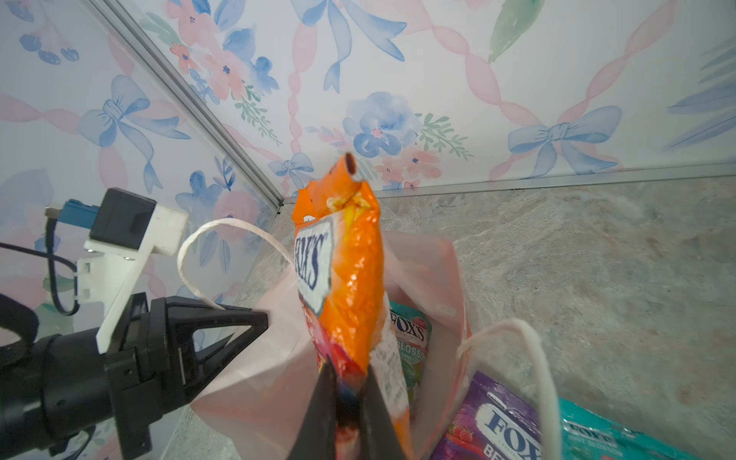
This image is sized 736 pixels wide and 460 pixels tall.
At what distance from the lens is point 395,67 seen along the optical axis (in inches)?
16.71

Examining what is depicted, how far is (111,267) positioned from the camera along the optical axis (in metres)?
0.170

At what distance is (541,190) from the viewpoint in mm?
463

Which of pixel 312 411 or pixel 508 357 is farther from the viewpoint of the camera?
pixel 508 357

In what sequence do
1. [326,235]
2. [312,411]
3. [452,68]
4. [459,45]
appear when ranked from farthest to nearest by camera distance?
1. [452,68]
2. [459,45]
3. [326,235]
4. [312,411]

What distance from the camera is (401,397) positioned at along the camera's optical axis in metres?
0.101

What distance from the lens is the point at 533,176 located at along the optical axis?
1.635ft

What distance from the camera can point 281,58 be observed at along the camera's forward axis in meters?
0.470

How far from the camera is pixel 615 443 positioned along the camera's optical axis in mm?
254

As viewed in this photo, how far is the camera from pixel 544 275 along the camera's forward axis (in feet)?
1.275

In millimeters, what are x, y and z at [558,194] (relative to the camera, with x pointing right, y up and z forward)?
(364, 59, 445)

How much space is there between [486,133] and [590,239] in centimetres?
22.5

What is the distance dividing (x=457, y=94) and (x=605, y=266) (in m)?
0.324

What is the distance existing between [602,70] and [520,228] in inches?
8.85

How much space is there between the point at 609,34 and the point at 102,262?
1.860 ft

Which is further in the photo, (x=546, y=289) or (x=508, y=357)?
(x=546, y=289)

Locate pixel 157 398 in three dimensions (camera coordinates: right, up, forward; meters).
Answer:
(-0.120, -0.100, 0.163)
